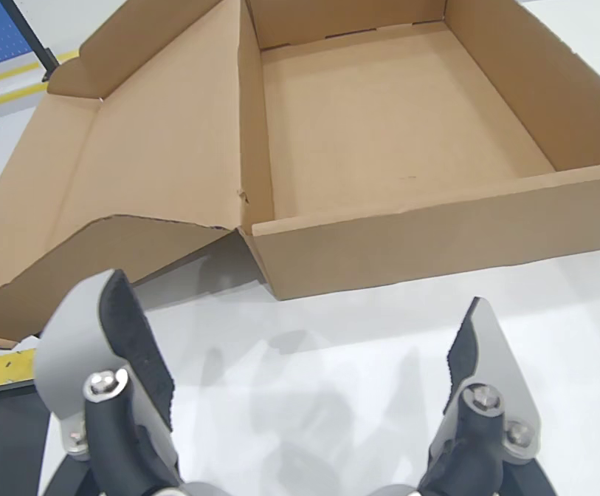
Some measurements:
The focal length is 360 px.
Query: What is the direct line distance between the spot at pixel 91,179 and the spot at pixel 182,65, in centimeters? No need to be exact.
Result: ~13cm
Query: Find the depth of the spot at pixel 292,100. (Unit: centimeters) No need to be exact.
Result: ~34cm
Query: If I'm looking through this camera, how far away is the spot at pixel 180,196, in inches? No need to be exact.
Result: ~8in
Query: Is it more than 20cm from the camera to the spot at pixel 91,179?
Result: yes
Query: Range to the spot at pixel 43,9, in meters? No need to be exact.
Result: ~1.44m
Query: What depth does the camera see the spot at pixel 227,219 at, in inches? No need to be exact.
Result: ~7in
